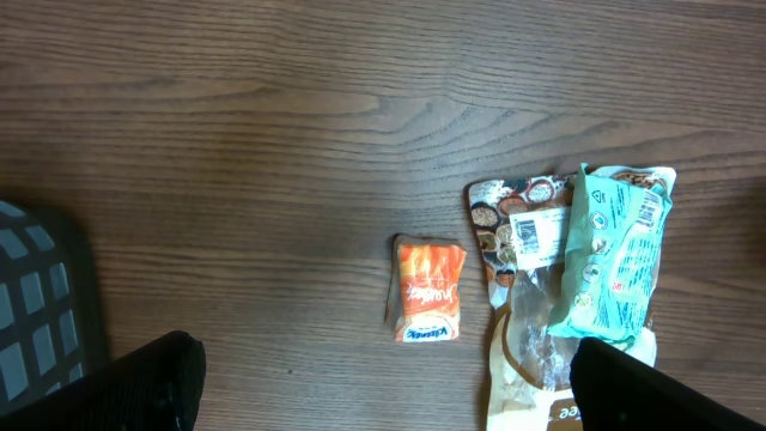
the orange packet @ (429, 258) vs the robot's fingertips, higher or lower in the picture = higher
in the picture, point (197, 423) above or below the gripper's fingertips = below
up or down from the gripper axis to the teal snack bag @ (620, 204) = down
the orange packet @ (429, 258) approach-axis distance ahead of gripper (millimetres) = 163
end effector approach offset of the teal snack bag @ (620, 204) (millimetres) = 169
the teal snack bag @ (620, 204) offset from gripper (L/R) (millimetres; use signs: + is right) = 161
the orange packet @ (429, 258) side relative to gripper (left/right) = right
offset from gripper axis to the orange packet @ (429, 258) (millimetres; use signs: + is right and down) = (32, 75)
